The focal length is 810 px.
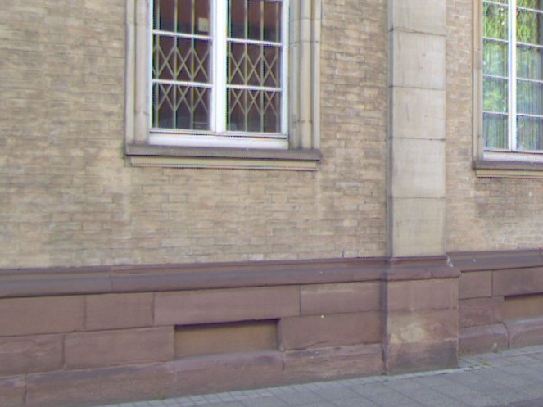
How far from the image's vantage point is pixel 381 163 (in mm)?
6893

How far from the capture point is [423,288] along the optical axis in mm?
6839

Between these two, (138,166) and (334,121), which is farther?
(334,121)

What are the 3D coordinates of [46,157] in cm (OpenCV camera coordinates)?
(-156, -32, 601)

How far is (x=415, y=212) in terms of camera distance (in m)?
6.90

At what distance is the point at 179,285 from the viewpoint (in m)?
6.23

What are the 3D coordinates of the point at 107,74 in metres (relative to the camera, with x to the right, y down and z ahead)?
(-1.18, -0.91, 6.15)

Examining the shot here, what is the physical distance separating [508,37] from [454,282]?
8.59 feet

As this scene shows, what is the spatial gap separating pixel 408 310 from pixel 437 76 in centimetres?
201

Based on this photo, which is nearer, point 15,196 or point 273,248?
point 15,196

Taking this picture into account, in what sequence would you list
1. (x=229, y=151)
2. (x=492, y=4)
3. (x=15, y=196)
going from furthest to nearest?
(x=492, y=4) > (x=229, y=151) > (x=15, y=196)

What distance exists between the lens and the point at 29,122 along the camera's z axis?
19.6 ft

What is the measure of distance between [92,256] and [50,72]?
1297 mm

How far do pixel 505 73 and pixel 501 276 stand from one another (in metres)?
2.07

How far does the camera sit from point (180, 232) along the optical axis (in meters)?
6.30

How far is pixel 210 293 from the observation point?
6337 mm

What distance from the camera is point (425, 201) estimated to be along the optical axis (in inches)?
274

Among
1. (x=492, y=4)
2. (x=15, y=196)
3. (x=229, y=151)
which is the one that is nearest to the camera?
(x=15, y=196)

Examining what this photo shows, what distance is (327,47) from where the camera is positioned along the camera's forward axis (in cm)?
672

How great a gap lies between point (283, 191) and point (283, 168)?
0.18 metres

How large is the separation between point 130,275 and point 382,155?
229 cm

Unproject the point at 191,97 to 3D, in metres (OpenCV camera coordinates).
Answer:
(-0.64, -0.85, 6.80)
